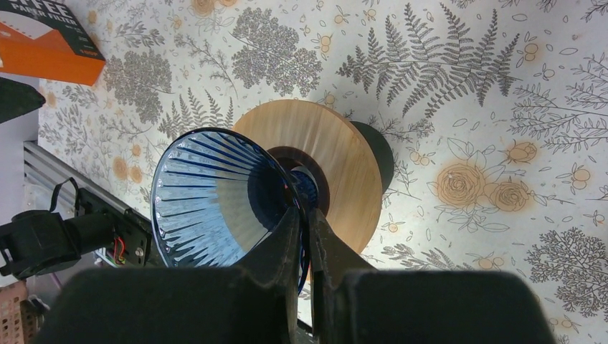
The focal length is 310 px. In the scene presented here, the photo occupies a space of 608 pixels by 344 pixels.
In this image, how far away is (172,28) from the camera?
413 mm

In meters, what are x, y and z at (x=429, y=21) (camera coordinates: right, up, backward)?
(0.110, 0.139, -0.277)

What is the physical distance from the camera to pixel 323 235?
0.103m

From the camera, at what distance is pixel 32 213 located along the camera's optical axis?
43.8 cm

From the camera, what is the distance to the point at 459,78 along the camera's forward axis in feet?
0.896

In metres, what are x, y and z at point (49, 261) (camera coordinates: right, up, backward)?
(-0.358, -0.119, -0.425)

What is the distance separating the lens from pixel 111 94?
0.492 meters

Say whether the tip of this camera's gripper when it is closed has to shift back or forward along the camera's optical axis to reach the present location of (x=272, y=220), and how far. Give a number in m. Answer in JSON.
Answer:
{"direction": "forward", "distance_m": 0.054}

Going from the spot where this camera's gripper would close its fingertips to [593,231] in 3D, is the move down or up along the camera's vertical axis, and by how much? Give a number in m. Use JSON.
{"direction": "down", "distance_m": 0.027}

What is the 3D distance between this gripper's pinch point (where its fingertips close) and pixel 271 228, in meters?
0.058

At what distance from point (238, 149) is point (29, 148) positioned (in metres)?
0.725

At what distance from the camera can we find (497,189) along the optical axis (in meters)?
0.273

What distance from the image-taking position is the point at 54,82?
561mm

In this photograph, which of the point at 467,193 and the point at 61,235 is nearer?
the point at 467,193

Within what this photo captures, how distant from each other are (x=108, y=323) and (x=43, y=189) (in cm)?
80.1

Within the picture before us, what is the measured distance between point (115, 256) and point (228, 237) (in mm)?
466

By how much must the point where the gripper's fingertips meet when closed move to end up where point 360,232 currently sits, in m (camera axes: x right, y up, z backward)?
(0.032, -0.015, -0.034)

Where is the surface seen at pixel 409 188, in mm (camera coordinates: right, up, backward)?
(102, -13, -308)

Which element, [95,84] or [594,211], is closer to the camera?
[594,211]

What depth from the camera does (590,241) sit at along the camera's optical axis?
9.84 inches

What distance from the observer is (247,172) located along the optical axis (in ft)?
0.604

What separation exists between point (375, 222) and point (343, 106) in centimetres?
17.6

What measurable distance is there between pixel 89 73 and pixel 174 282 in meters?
0.582

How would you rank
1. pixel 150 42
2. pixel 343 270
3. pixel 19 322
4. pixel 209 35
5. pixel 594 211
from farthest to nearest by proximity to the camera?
pixel 19 322
pixel 150 42
pixel 209 35
pixel 594 211
pixel 343 270

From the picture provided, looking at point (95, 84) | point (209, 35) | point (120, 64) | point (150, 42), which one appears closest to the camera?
point (209, 35)

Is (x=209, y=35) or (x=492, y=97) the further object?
(x=209, y=35)

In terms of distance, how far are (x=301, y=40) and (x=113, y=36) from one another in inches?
12.82
